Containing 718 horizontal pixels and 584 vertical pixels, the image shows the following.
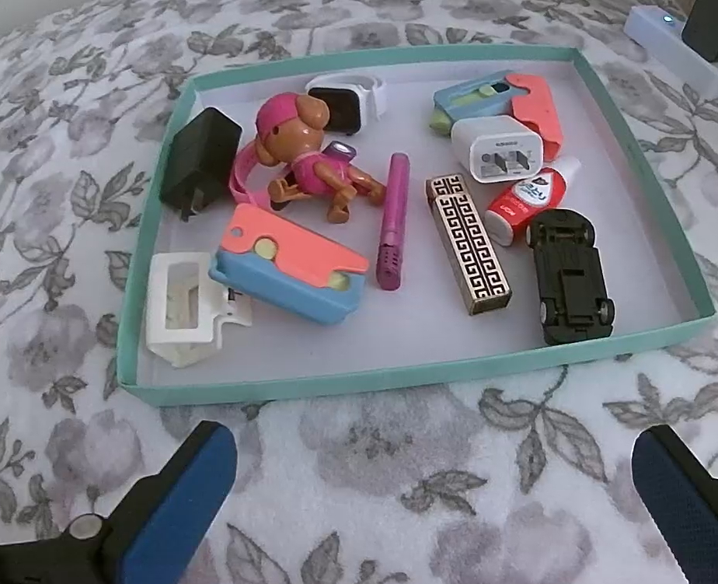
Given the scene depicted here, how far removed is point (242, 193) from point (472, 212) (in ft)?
0.425

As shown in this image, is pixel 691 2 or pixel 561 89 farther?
pixel 691 2

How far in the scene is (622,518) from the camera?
0.569ft

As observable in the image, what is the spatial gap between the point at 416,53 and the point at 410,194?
0.119 metres

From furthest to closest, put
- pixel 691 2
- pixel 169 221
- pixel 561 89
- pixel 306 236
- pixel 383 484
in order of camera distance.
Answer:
pixel 691 2
pixel 561 89
pixel 169 221
pixel 306 236
pixel 383 484

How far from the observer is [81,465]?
21.3cm

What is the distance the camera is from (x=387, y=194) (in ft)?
0.833

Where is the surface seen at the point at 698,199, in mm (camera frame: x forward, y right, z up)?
(255, 223, 62)

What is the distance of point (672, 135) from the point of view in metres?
0.285

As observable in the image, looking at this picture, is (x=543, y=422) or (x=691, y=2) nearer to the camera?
(x=543, y=422)

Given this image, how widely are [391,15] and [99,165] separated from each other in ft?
0.921

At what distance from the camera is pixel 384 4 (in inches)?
15.56

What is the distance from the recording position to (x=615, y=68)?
328 millimetres

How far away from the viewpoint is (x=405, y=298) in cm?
23.9

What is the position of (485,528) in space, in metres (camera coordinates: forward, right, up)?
(0.182, 0.051, -0.102)

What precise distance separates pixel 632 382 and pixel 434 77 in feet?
0.811

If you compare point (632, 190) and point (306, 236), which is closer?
point (306, 236)

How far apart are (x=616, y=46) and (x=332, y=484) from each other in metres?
0.417

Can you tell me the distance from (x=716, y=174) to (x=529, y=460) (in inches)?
9.83

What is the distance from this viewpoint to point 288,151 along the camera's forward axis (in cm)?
24.4

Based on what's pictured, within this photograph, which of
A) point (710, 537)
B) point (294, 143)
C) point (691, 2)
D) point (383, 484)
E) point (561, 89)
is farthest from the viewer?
point (691, 2)

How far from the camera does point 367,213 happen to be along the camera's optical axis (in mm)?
266

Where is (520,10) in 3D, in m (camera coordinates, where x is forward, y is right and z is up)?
(0.376, 0.143, 0.267)
